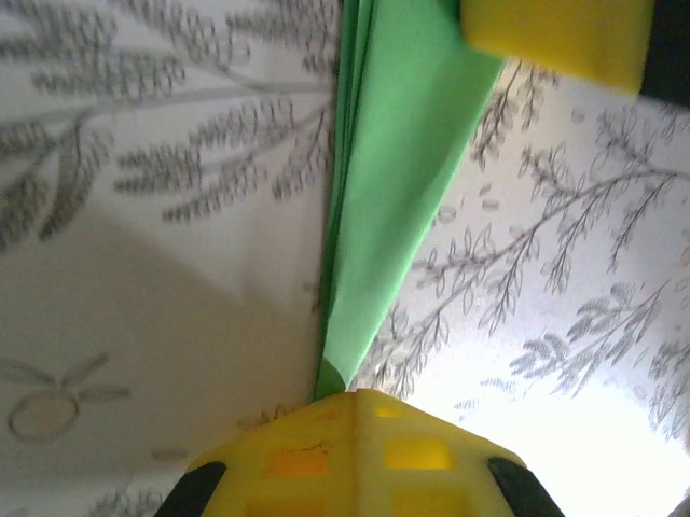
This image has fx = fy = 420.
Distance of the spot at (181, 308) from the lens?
It's about 2.8 inches away.
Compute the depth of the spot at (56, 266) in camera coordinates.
The depth is 2.4 inches.
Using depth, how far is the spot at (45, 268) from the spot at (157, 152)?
Best guess: 0.9 inches.
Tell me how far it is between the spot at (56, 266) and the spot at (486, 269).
Best guess: 3.6 inches.
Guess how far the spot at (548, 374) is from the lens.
It's about 5.3 inches away.
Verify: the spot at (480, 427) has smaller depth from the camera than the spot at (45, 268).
No.
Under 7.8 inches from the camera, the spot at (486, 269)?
Yes.
